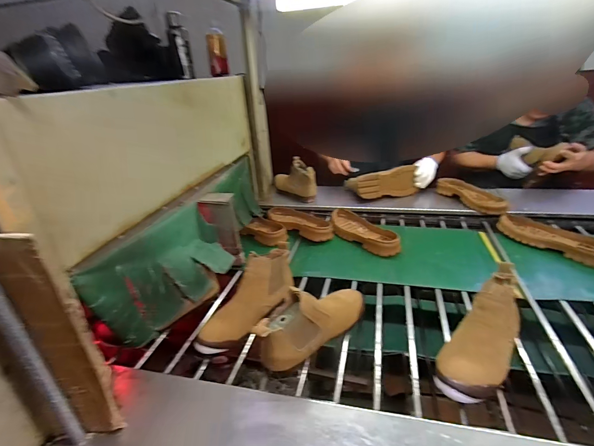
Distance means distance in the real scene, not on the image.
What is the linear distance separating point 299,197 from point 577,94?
1186 mm

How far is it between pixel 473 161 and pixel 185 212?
1.394 m

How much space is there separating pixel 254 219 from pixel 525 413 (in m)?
0.995

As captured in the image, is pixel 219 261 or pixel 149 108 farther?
pixel 219 261

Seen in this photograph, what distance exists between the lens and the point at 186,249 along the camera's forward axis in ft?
2.592

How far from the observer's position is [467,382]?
0.537 meters

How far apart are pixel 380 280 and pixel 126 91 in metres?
0.744

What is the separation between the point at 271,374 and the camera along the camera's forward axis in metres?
0.618

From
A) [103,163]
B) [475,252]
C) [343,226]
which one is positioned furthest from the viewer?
[343,226]

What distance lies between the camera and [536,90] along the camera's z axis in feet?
4.210

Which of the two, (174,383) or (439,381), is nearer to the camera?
(439,381)

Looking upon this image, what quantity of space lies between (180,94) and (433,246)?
33.75 inches

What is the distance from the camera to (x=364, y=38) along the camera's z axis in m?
1.319

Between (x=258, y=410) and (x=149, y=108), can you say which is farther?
(x=149, y=108)

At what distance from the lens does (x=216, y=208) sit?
88.2cm

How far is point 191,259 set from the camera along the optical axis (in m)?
0.794

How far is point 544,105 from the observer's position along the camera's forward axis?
131.1cm

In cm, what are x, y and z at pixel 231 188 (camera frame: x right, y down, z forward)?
(-21.2, -11.2, 102.0)

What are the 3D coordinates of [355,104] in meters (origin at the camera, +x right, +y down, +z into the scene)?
(0.277, -0.560, 1.499)

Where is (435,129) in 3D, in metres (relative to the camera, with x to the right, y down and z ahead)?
(0.643, -0.436, 1.473)

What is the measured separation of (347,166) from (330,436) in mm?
1114

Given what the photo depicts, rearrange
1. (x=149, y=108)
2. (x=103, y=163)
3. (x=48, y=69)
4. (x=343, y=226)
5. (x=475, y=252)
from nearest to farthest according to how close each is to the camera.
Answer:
(x=48, y=69), (x=103, y=163), (x=149, y=108), (x=475, y=252), (x=343, y=226)

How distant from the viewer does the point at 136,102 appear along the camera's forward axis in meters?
0.642
